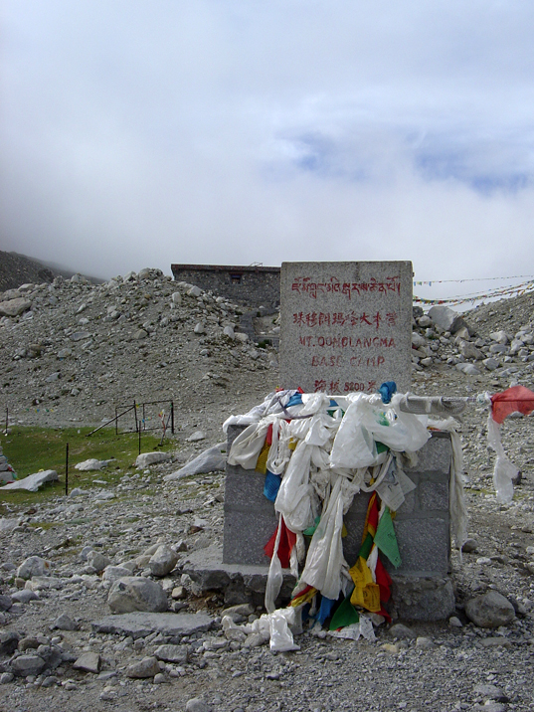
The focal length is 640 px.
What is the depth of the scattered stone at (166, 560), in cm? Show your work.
Opposite edges: (171, 548), (154, 575)
Actual size ≈ 28.2 cm
Size in the image = √((171 − 154)² + (575 − 548)²) = 32 px
Distance = focal length × actual size / size in the image = 640 × 28.2 / 32 = 564.0 cm
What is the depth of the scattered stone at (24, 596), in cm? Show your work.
Opposite edges: (12, 600), (36, 593)
Actual size ≈ 20.6 cm
Size in the image = √((36 − 12)² + (600 − 593)²) = 25 px
Distance = focal length × actual size / size in the image = 640 × 20.6 / 25 = 527.4 cm
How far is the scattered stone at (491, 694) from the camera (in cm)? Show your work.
Opposite edges: (474, 686), (509, 699)
Actual size ≈ 20.8 cm
Size in the image = √((509 − 474)² + (699 − 686)²) = 37 px
Distance = focal length × actual size / size in the image = 640 × 20.8 / 37 = 359.8 cm
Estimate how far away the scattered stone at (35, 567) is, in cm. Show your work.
Opposite edges: (16, 570), (50, 563)
Actual size ≈ 32.5 cm
Size in the image = √((50 − 16)² + (570 − 563)²) = 35 px
Distance = focal length × actual size / size in the image = 640 × 32.5 / 35 = 594.3 cm
